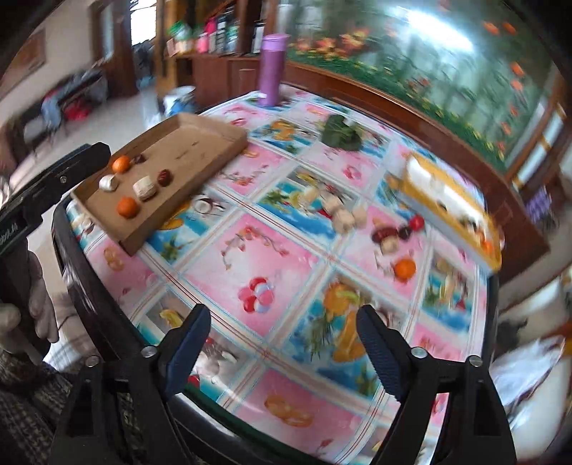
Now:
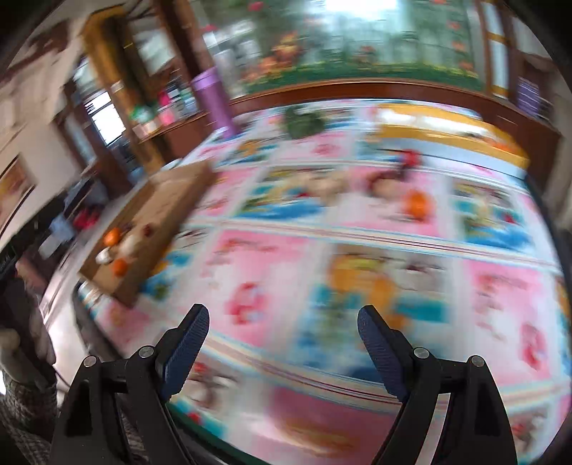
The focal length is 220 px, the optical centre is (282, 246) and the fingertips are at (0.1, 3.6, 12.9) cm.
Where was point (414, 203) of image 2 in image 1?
[403, 264]
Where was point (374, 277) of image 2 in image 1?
[356, 310]
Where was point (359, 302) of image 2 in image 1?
[341, 325]
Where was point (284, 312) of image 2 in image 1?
[285, 312]
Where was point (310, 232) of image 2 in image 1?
[320, 252]
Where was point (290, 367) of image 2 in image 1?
[282, 357]
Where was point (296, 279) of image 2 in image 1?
[300, 288]
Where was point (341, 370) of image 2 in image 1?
[318, 369]
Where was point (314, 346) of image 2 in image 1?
[302, 347]
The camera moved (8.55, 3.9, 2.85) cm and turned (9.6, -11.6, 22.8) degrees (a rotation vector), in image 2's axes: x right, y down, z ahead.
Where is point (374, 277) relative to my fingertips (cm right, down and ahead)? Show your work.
In image 1: (356, 310)
Lens distortion: small
With the camera's turn undone = (356, 310) rotated by (-9.6, 11.6, -22.8) degrees = (446, 311)
Disparity in x = 446 - 374 = 72 px
Pixels from centre = 446 - 282 = 164 px
Depth = (focal length · move right - pixels from centre · move ahead) / disparity = (220 · 8.55 - 164 · 2.85) / 72 = (1881 - 467.4) / 72 = 1413.6 / 72 = 19.6 cm
Right of the camera ≈ 8.8 cm
Down from the camera ≈ 2.9 cm
From the fingertips = (right, down, depth) - fingertips = (8.8, 2.9, 19.6) - (0.1, 3.6, 12.9) = (8.7, -0.7, 6.7) cm
Between the fingers? no
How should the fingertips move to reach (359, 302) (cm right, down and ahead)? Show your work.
In image 1: (341, 325)
Lens distortion: small
With the camera's turn undone = (341, 325) rotated by (-9.6, 11.6, -22.8) degrees = (437, 334)
Disparity in x = 437 - 359 = 78 px
Pixels from centre = 437 - 282 = 155 px
Depth = (focal length · move right - pixels from centre · move ahead) / disparity = (220 · 8.55 - 155 · 2.85) / 78 = (1881 - 441.75) / 78 = 1439.25 / 78 = 18.5 cm
Right of the camera ≈ 6.9 cm
Down from the camera ≈ 5.0 cm
From the fingertips = (right, down, depth) - fingertips = (6.9, 5.0, 18.5) - (0.1, 3.6, 12.9) = (6.8, 1.4, 5.6) cm
Between the fingers? no
